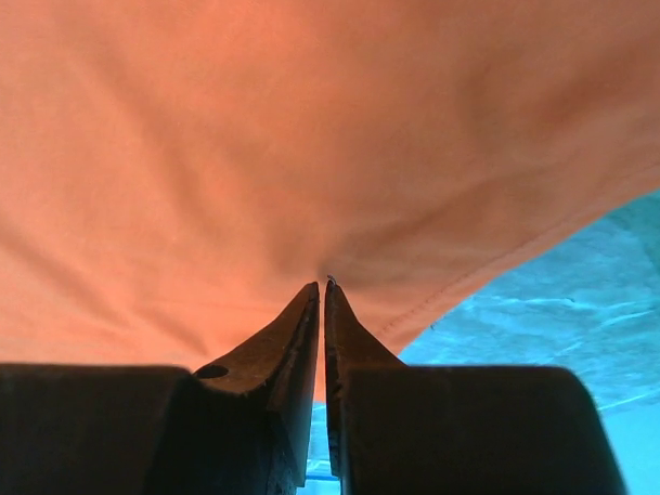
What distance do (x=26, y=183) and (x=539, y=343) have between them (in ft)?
0.745

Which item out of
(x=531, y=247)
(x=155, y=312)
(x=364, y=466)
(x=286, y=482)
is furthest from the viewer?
(x=155, y=312)

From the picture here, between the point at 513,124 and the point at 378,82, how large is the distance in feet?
0.122

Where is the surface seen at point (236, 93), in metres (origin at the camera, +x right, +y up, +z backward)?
(-0.022, 0.036, -0.100)

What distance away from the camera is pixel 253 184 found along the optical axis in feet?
0.404

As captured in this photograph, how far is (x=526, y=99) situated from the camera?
101mm

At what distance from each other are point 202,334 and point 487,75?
0.155 m

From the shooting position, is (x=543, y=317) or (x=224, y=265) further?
(x=543, y=317)

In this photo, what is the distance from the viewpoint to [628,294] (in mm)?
179

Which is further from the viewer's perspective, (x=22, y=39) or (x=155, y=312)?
(x=155, y=312)

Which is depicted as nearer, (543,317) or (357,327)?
(357,327)

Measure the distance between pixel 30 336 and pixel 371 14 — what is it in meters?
0.207

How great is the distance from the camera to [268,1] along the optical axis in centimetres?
8.2

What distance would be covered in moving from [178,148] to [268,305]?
0.080 m

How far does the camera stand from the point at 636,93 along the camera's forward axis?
0.100 meters

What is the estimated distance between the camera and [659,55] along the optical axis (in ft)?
0.302

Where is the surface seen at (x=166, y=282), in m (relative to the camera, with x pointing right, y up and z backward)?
(-0.062, -0.013, -0.163)

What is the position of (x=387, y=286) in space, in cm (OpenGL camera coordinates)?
(2.2, -1.5, -16.5)

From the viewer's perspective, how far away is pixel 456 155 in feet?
0.379

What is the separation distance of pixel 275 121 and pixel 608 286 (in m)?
0.152

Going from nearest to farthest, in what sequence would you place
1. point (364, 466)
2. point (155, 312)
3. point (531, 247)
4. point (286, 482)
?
point (364, 466) → point (286, 482) → point (531, 247) → point (155, 312)

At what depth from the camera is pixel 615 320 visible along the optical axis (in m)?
0.198

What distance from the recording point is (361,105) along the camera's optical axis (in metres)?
0.103
